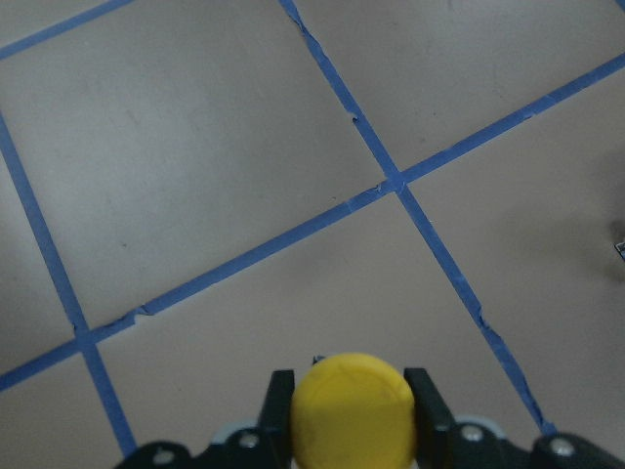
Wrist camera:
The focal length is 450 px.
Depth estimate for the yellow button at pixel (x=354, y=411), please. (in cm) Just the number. 13.6
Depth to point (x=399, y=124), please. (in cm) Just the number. 33.9
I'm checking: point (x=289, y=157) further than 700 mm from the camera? Nope
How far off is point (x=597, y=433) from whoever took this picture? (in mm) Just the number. 288
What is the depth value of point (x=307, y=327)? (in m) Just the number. 0.305
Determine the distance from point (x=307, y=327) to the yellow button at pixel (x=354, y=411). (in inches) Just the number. 6.7
